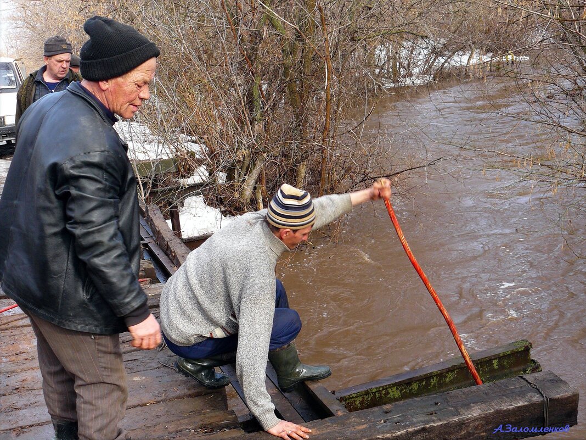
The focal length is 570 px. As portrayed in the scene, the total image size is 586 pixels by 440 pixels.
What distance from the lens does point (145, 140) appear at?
848 cm

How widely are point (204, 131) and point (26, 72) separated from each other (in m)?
19.4

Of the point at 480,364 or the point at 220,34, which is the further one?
the point at 220,34

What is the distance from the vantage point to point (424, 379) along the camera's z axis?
381 cm

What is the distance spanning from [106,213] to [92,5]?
8668 mm

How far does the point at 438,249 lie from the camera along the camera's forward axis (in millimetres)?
8410

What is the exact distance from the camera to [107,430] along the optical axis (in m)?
2.31

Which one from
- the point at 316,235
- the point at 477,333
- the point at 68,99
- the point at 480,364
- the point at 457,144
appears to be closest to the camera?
the point at 68,99

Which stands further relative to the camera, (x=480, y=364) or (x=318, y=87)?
(x=318, y=87)

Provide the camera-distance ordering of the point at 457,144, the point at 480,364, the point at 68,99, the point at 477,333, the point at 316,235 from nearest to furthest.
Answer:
1. the point at 68,99
2. the point at 480,364
3. the point at 477,333
4. the point at 457,144
5. the point at 316,235

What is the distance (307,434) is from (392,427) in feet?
1.29

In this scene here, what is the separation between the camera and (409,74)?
1078 centimetres

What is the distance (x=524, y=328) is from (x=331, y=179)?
355cm

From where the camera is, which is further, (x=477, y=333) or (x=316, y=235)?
(x=316, y=235)

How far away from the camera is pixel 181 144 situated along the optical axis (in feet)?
27.2

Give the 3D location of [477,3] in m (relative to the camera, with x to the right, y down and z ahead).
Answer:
(2.92, -3.43, 8.99)

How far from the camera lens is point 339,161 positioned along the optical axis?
28.1 ft

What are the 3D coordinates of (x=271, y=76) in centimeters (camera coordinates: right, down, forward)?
(-32, -214, 848)

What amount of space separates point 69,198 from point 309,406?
1.94m

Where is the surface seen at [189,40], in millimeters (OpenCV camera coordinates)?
(-1477, -2562, 8099)

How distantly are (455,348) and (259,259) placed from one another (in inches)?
161

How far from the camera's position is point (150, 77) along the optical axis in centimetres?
222

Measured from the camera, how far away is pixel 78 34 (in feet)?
43.5
